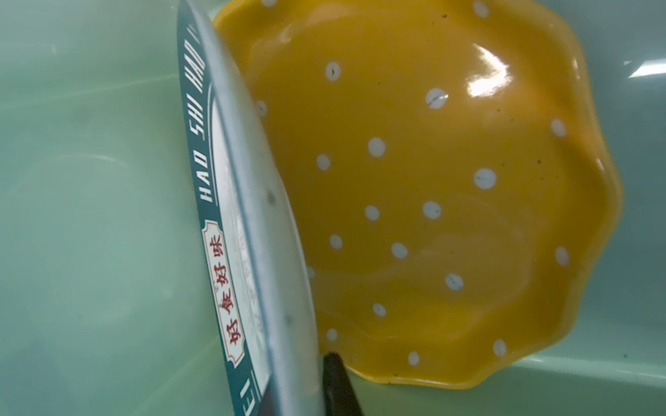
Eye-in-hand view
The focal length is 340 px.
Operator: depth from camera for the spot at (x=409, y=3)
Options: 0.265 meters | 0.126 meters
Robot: 0.126 meters
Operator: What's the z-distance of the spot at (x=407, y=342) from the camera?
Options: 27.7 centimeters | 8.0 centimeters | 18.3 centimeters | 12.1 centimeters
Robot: 18.3 centimeters
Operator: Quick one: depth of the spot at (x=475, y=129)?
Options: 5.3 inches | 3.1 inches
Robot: 5.3 inches
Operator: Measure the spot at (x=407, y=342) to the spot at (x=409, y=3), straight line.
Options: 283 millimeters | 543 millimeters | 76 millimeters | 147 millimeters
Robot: 147 millimeters
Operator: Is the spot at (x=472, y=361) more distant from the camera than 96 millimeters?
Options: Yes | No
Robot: Yes
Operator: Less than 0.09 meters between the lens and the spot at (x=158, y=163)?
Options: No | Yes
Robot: No
